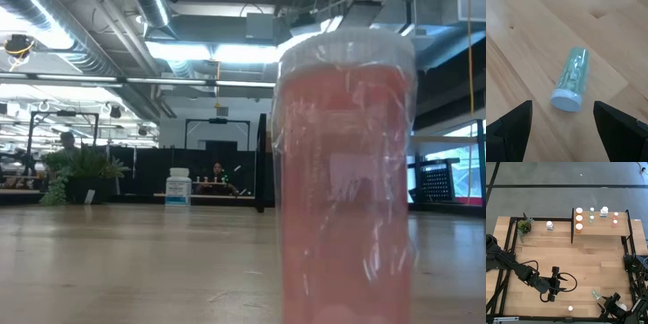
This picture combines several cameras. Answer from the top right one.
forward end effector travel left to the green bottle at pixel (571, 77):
29 millimetres
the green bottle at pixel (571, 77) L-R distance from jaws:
Right 8 millimetres
